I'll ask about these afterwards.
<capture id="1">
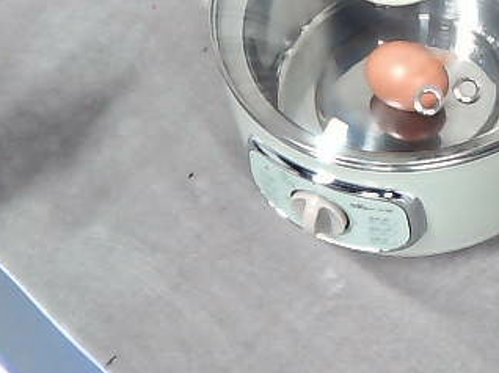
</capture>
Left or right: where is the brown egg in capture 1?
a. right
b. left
a.
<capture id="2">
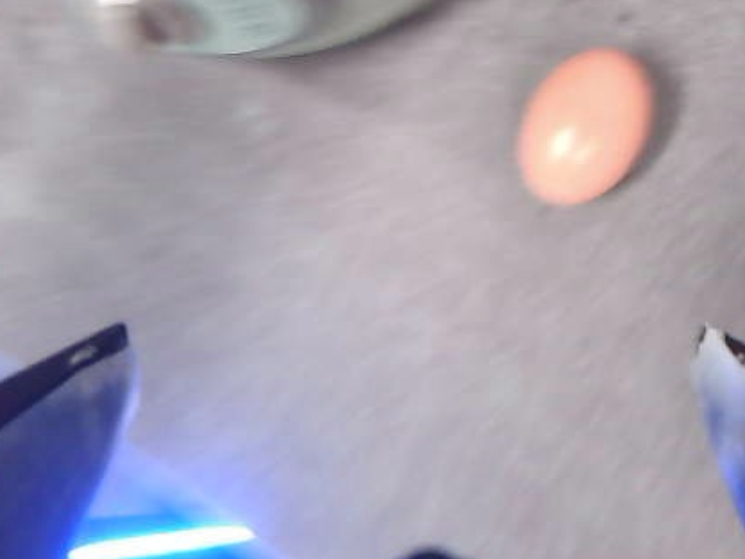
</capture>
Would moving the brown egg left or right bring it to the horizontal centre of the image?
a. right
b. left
b.
